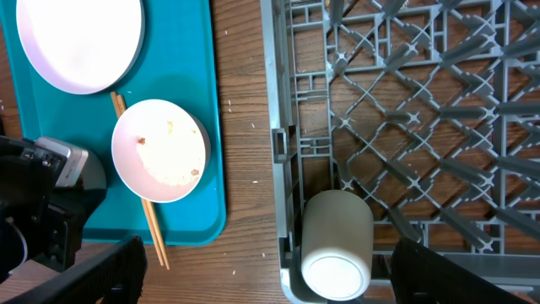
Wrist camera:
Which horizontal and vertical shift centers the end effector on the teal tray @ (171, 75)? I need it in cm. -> Left: 12.4cm; up: 1.4cm.
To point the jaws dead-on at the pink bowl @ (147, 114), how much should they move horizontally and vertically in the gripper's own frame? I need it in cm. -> Left: 14.7cm; down: 2.5cm.
